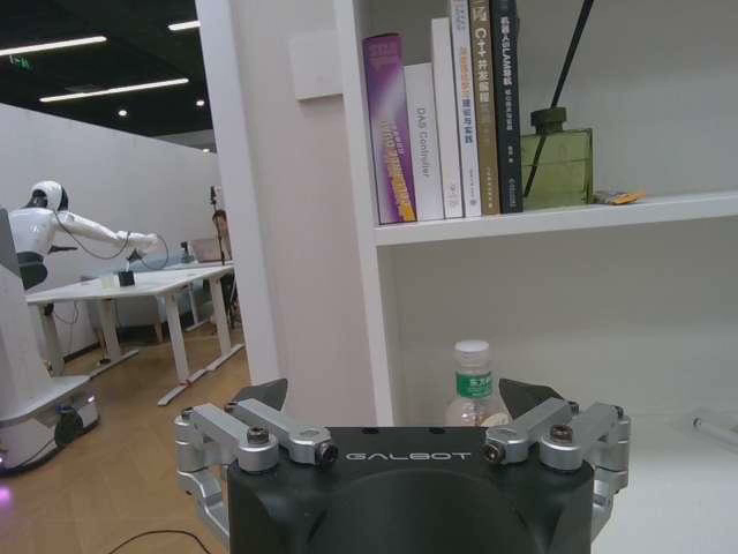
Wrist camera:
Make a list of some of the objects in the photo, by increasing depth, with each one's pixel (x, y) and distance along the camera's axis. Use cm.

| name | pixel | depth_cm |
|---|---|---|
| brown book | [480, 15] | 46.3 |
| white book | [441, 30] | 46.8 |
| black book | [506, 94] | 47.4 |
| white book | [460, 90] | 47.8 |
| white book | [421, 109] | 49.0 |
| purple book | [386, 96] | 49.3 |
| clear plastic bottle | [476, 402] | 50.2 |
| black stick | [571, 53] | 53.3 |
| green glass bottle | [557, 162] | 53.7 |
| white humanoid robot | [40, 413] | 226.2 |
| white table | [165, 285] | 302.0 |
| small black box | [126, 278] | 305.1 |

